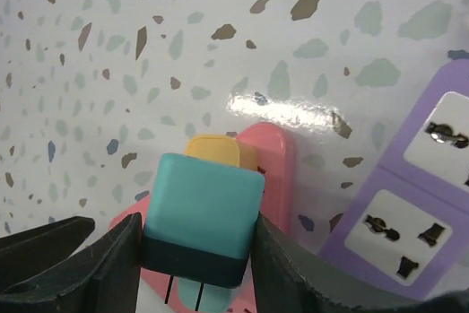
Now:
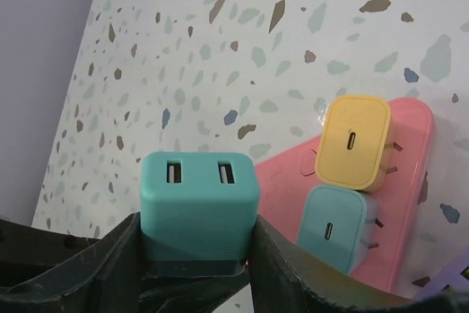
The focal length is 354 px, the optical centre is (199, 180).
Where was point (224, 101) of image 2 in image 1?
[105, 131]
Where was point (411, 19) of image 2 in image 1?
[254, 46]
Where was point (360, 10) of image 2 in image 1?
[212, 37]
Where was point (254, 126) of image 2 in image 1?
[135, 155]
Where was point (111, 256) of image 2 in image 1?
on the gripper
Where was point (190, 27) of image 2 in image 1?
[61, 55]
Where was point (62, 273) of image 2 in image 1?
on the gripper
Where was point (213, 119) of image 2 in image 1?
[97, 149]
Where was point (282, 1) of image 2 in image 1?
[144, 28]
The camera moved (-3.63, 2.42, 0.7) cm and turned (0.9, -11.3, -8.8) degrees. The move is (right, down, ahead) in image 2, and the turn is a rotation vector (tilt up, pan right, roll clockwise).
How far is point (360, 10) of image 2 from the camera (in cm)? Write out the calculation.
In image 1: (212, 37)
Lens distortion: small
With the camera's turn undone = (212, 37) rotated by (-0.9, 11.3, 8.8) degrees = (305, 48)
Shift in x = 305 - 360 = -55 px
Pixels from centre = 305 - 199 = 106 px
Depth = (focal length * move right - pixels from centre * move ahead) / shift = (354 * (-3.63) - 106 * 0.7) / (-55) = (-1285.02 - 74.2) / (-55) = -1359.22 / (-55) = 24.7 cm
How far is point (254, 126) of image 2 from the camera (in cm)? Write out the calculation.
In image 1: (135, 155)
Lens distortion: small
With the camera's turn undone = (135, 155) rotated by (-0.9, 11.3, 8.8) degrees = (209, 157)
Shift in x = 209 - 254 = -45 px
Pixels from centre = 209 - 199 = 10 px
Depth = (focal length * move right - pixels from centre * move ahead) / shift = (354 * (-3.63) - 10 * 0.7) / (-45) = (-1285.02 - 7) / (-45) = -1292.02 / (-45) = 28.7 cm
